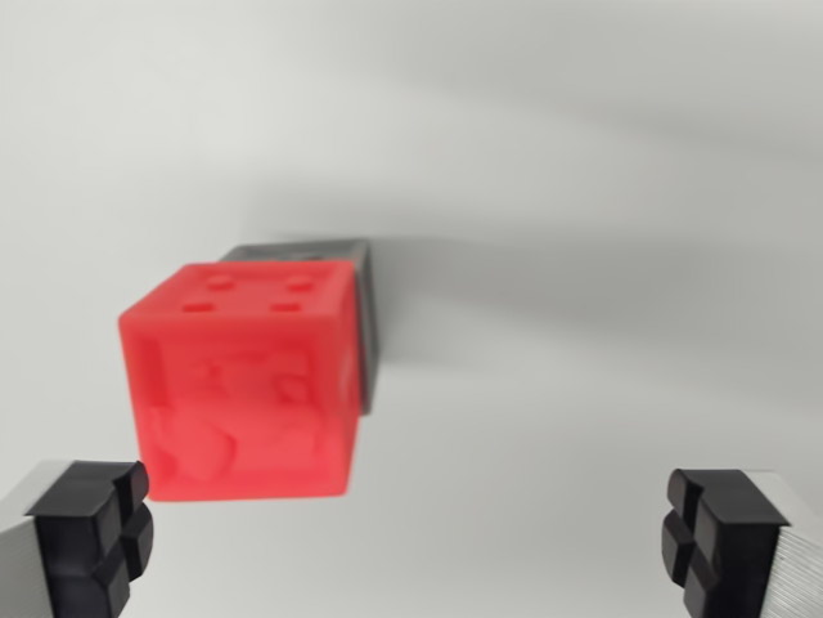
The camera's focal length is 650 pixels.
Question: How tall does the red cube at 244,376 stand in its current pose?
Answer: 11 cm.

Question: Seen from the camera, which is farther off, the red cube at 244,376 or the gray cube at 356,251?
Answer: The gray cube.

